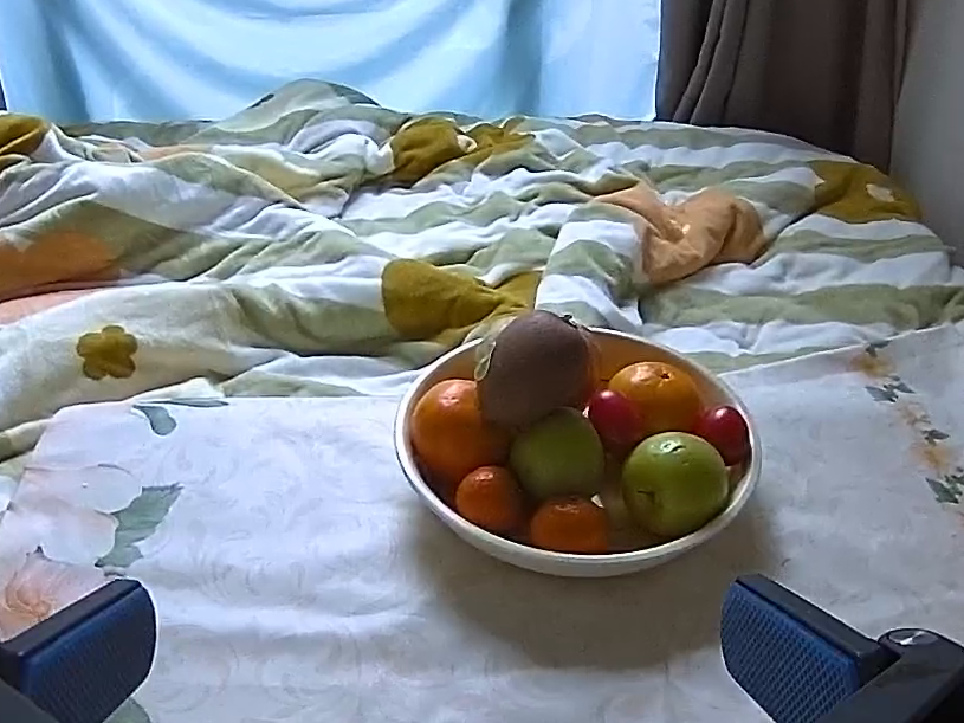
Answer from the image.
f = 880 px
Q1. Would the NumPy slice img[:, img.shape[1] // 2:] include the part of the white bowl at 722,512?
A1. yes

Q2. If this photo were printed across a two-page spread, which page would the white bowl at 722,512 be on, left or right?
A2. right

